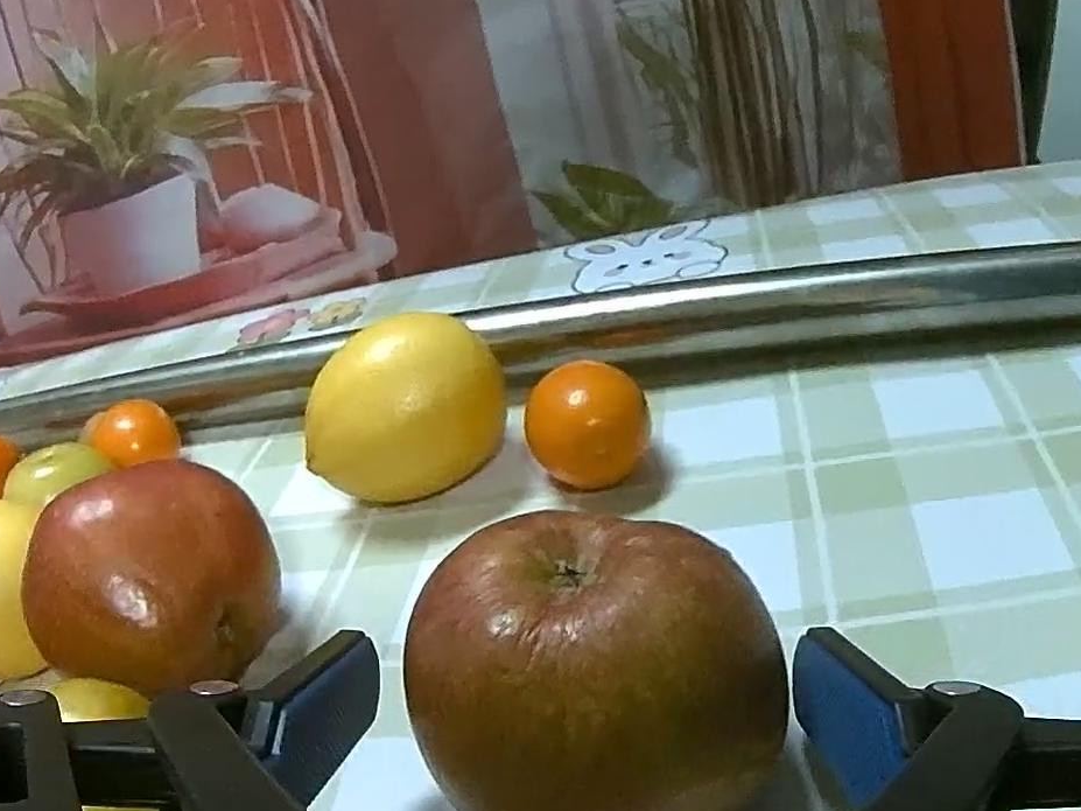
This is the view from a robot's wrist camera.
Hey, how wide's the small orange at pixel (588,416), in cm?
=> 3.5cm
How much jaw opening does the lemon at pixel (406,410) require, in cm?
=> 5.9cm
Which is nearer to us in this shot, the apple at pixel (595,669) or the small orange at pixel (588,416)?
=> the apple
